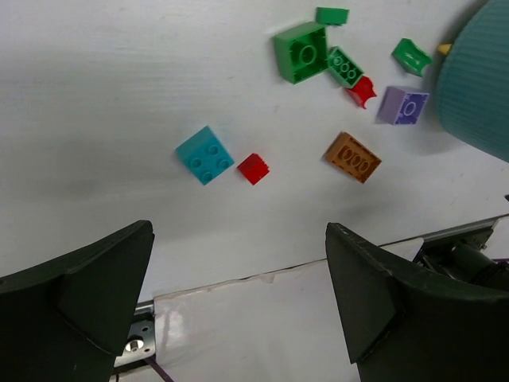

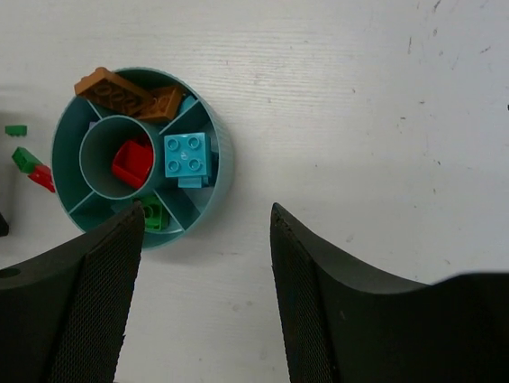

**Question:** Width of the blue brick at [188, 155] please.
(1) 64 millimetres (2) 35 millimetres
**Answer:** 2

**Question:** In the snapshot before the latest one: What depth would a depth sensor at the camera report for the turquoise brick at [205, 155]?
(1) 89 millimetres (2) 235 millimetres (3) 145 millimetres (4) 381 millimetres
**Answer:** 2

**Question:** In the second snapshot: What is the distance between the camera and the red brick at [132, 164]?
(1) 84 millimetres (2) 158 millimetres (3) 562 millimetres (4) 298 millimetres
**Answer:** 4

